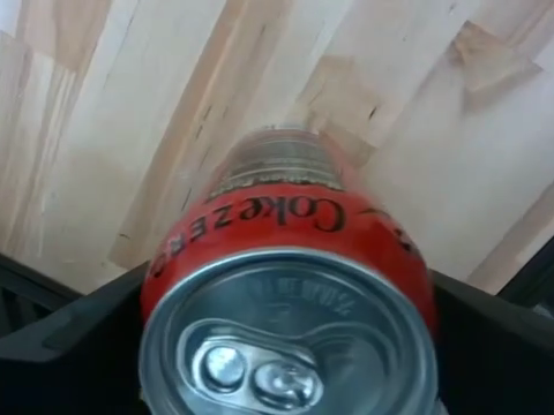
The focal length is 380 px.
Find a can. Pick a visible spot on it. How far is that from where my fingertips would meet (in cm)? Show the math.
Where the fingertips would meet: pixel (282, 276), depth ≈ 11.0 cm
Can: pixel (286, 299), depth ≈ 6.9 cm
Forward = object depth − fingertip depth = 6.9 − 11.0 = -4.1 cm
Right of the fingertips ≈ -0.3 cm
Down from the fingertips ≈ -0.3 cm
Distance = √(forward² + right² + down²) = √((-4.1)² + (-0.3)² + (-0.3)²) = 4.1 cm
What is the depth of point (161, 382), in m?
0.075
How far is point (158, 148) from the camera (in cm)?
17.9
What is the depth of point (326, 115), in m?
0.168
